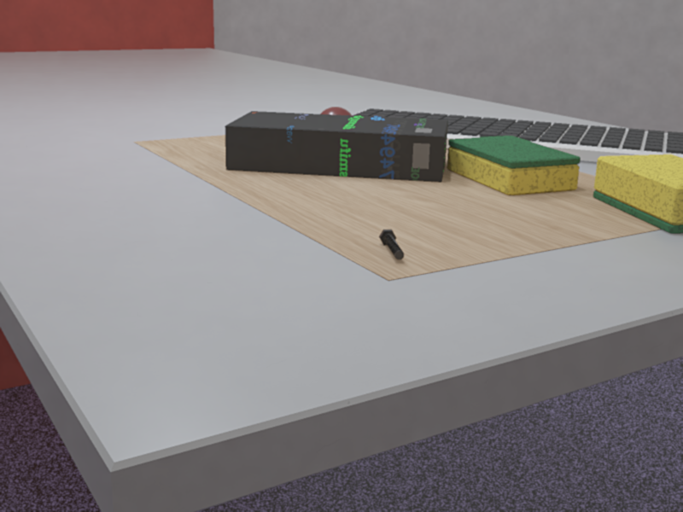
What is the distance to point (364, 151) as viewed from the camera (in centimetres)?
68.0

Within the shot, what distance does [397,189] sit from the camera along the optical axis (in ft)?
2.146

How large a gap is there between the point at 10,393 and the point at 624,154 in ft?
5.290

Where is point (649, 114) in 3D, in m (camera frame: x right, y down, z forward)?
(1.104, -0.507, 2.970)

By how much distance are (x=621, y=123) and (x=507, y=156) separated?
2553 millimetres

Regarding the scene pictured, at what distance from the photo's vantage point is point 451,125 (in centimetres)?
86.7

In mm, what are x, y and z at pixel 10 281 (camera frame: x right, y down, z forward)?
(-175, 13, 439)

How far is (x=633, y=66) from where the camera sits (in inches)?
115.78

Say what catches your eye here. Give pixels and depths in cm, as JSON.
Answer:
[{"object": "bolt", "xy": [391, 243], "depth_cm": 49.2}]

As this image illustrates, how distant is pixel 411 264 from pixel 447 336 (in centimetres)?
10.1

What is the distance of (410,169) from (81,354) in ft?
1.252

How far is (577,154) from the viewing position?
77.0 cm

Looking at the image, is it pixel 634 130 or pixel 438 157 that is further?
pixel 634 130

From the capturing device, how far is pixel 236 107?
1.057 m

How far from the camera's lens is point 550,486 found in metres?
1.617

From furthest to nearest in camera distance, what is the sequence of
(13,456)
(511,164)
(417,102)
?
(13,456)
(417,102)
(511,164)

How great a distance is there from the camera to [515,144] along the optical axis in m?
0.698

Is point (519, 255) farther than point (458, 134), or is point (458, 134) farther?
point (458, 134)
